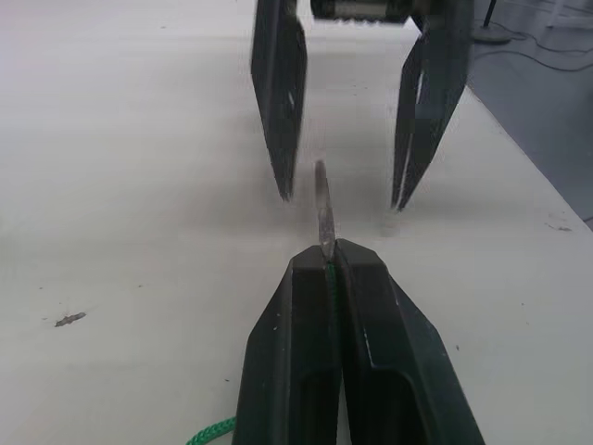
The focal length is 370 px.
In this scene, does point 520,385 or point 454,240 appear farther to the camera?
point 454,240

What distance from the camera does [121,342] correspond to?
0.094 m

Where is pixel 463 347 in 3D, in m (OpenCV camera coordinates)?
(0.044, 0.033, 0.094)

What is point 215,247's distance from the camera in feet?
0.383

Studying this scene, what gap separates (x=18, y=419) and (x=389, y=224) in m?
0.113

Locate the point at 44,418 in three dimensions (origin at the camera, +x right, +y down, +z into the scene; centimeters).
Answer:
(-5.7, 4.4, 8.1)

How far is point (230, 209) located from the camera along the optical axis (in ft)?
0.426

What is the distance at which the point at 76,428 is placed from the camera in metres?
0.079

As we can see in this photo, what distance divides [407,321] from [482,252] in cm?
6.6

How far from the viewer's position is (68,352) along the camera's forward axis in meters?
0.092

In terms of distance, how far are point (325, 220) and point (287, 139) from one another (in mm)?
30

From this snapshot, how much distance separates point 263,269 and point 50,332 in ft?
0.195

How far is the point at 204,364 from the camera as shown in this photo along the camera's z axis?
0.293 feet

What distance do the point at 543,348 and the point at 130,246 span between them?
0.124 metres

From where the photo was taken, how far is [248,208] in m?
0.130

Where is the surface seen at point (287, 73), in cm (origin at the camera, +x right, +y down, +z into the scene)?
(-0.2, -4.4, 10.8)

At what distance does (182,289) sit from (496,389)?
86 millimetres

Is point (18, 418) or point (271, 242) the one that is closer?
point (18, 418)

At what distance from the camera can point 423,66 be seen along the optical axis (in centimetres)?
10.3

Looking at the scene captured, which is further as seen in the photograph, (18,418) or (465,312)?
(465,312)

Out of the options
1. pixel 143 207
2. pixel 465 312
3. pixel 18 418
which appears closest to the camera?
pixel 18 418

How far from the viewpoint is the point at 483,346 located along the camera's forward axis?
94 mm

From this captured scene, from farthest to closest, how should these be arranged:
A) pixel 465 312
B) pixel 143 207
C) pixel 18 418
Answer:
pixel 143 207 → pixel 465 312 → pixel 18 418
